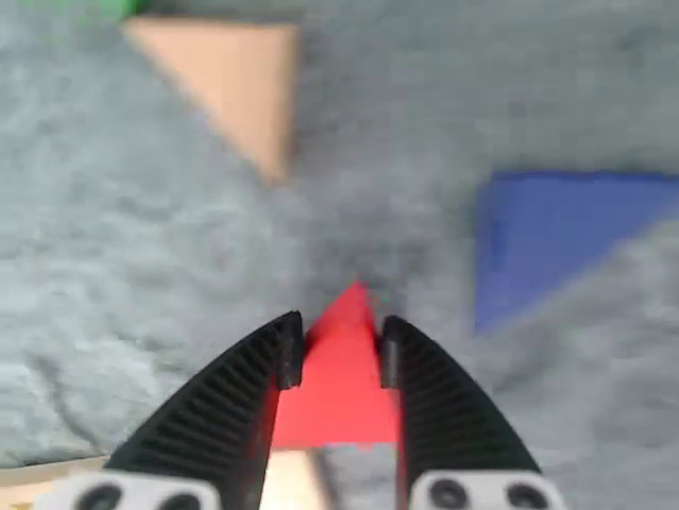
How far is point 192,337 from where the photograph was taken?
147 millimetres

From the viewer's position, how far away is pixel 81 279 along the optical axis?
140 millimetres

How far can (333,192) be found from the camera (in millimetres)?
124

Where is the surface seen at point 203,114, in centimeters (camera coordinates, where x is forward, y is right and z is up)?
(11.6, -3.2, 3.3)

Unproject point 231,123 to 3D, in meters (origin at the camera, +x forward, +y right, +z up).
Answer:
(0.109, -0.023, 0.028)

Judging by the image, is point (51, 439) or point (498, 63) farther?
point (51, 439)

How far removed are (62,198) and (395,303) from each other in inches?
3.74

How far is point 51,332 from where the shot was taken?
0.488 ft

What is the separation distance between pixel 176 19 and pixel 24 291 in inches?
3.61

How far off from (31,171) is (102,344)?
0.056 metres

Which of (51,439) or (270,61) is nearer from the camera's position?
(270,61)

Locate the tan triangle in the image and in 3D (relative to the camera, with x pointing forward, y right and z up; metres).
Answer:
[229,74], at (0.104, -0.022, 0.038)

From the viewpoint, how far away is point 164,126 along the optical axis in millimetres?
118

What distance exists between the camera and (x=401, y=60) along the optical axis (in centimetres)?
10.9

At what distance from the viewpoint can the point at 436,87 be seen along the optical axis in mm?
111

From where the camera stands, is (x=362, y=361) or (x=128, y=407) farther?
(x=128, y=407)

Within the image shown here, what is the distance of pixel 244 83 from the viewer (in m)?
0.105

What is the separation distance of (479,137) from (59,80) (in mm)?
100
